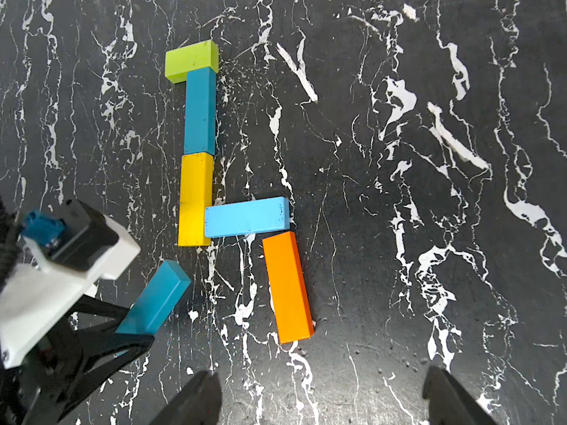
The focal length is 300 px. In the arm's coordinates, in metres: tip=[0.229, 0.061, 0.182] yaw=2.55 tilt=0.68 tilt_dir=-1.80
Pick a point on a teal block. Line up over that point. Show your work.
Teal block: at (200, 111)
Going straight down, the gripper lands at: (383, 311)
Offset right in the image ~ -0.184 m
Offset up in the image ~ 0.186 m
Image right, in the arm's axes = (cos(yaw), sin(yaw)) = (cos(2.55), sin(2.55)) = (-0.830, 0.558)
Image up, in the arm's axes = (-sin(yaw), cos(yaw)) = (-0.558, -0.830)
Move = offset right * image right + offset up * image up = -0.184 * (-0.830, 0.558) + 0.186 * (-0.558, -0.830) = (0.049, -0.257) m
Target = tip + move = (0.229, 0.061) + (0.049, -0.257) = (0.278, -0.196) m
Distance to move = sqrt(0.049**2 + (-0.257)**2) = 0.262 m
Lined up to begin with (within 0.02 m)? 0.262 >= 0.02, so no
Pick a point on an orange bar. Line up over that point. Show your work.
Orange bar: at (295, 326)
Going straight down, the gripper lands at: (383, 311)
Offset right in the image ~ -0.074 m
Offset up in the image ~ -0.014 m
Image right, in the arm's axes = (cos(yaw), sin(yaw)) = (cos(2.55), sin(2.55)) = (-0.830, 0.558)
Image up, in the arm's axes = (-sin(yaw), cos(yaw)) = (-0.558, -0.830)
Move = offset right * image right + offset up * image up = -0.074 * (-0.830, 0.558) + (-0.014) * (-0.558, -0.830) = (0.069, -0.030) m
Target = tip + move = (0.229, 0.061) + (0.069, -0.030) = (0.298, 0.031) m
Distance to move = sqrt(0.069**2 + (-0.030)**2) = 0.075 m
Lined up to begin with (within 0.02 m)? 0.075 >= 0.02, so no
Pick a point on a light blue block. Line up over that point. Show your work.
Light blue block: at (262, 215)
Going straight down, the gripper lands at: (383, 311)
Offset right in the image ~ -0.108 m
Offset up in the image ~ 0.079 m
Image right, in the arm's axes = (cos(yaw), sin(yaw)) = (cos(2.55), sin(2.55)) = (-0.830, 0.558)
Image up, in the arm's axes = (-sin(yaw), cos(yaw)) = (-0.558, -0.830)
Move = offset right * image right + offset up * image up = -0.108 * (-0.830, 0.558) + 0.079 * (-0.558, -0.830) = (0.046, -0.126) m
Target = tip + move = (0.229, 0.061) + (0.046, -0.126) = (0.275, -0.065) m
Distance to move = sqrt(0.046**2 + (-0.126)**2) = 0.134 m
Lined up to begin with (within 0.02 m)? 0.134 >= 0.02, so no
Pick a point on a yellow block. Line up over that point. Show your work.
Yellow block: at (197, 164)
Going straight down, the gripper lands at: (383, 311)
Offset right in the image ~ -0.185 m
Offset up in the image ~ 0.132 m
Image right, in the arm's axes = (cos(yaw), sin(yaw)) = (cos(2.55), sin(2.55)) = (-0.830, 0.558)
Image up, in the arm's axes = (-sin(yaw), cos(yaw)) = (-0.558, -0.830)
Move = offset right * image right + offset up * image up = -0.185 * (-0.830, 0.558) + 0.132 * (-0.558, -0.830) = (0.080, -0.213) m
Target = tip + move = (0.229, 0.061) + (0.080, -0.213) = (0.309, -0.152) m
Distance to move = sqrt(0.080**2 + (-0.213)**2) = 0.228 m
Lined up to begin with (within 0.02 m)? 0.228 >= 0.02, so no
